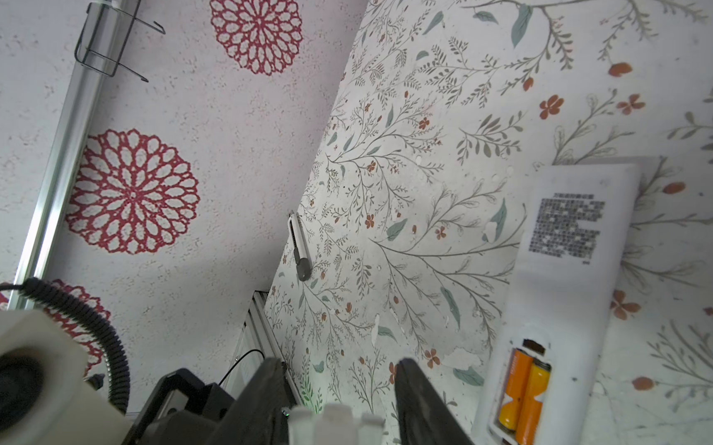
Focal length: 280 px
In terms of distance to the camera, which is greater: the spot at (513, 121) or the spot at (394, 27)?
the spot at (394, 27)
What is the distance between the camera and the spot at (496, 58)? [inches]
10.5 in
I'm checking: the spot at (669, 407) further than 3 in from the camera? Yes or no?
yes
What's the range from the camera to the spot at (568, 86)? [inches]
8.4 in
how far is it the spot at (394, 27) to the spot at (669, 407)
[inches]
18.5 in
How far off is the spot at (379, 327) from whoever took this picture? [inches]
11.9 in
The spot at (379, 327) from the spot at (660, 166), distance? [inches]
9.5 in
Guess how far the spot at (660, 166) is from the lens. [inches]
6.6 in
